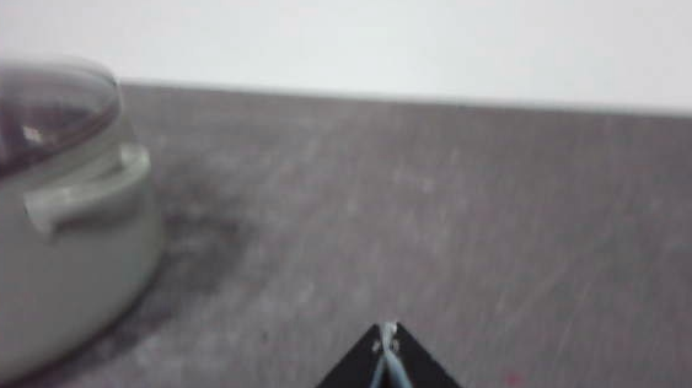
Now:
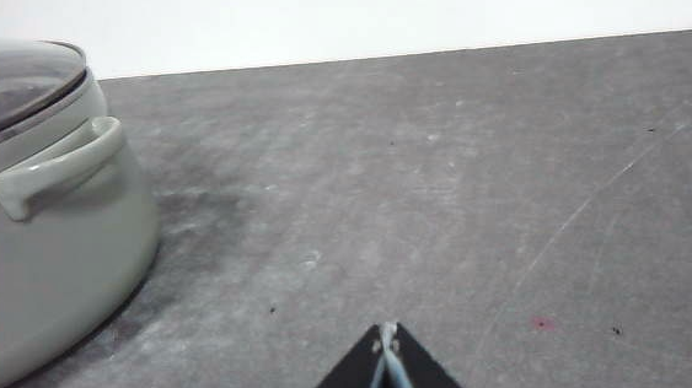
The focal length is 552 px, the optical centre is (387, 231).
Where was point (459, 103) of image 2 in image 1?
[454, 155]
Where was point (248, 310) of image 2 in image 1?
[242, 334]
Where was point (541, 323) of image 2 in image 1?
[512, 379]
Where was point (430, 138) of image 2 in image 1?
[425, 185]
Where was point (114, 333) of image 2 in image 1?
[113, 343]
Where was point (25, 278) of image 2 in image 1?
[43, 285]
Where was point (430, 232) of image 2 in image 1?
[419, 279]
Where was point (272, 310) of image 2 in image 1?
[264, 336]
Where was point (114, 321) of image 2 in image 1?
[113, 331]
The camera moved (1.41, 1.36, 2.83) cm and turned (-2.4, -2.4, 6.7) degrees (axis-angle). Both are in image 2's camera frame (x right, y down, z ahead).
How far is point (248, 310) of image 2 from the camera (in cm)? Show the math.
In image 1: (242, 334)
Lens distortion: small
Without the rotation = (242, 334) rotated by (2.4, 2.4, -6.7) degrees = (279, 324)
Shift in x = 279 - 248 = 31 px
Pixels from centre = 279 - 387 = -108 px
Depth = (focal length * move right - pixels from centre * move ahead) / shift = (552 * 1.41 - (-108) * 2.83) / 31 = (778.32 - (-305.64)) / 31 = 1083.96 / 31 = 35.0 cm
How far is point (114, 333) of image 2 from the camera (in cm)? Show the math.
In image 1: (113, 343)
Lens distortion: small
Without the rotation = (113, 343) rotated by (2.4, 2.4, -6.7) degrees = (156, 346)
Shift in x = 156 - 114 = 42 px
Pixels from centre = 156 - 387 = -231 px
Depth = (focal length * move right - pixels from centre * move ahead) / shift = (552 * 1.41 - (-231) * 2.83) / 42 = (778.32 - (-653.73)) / 42 = 1432.05 / 42 = 34.1 cm
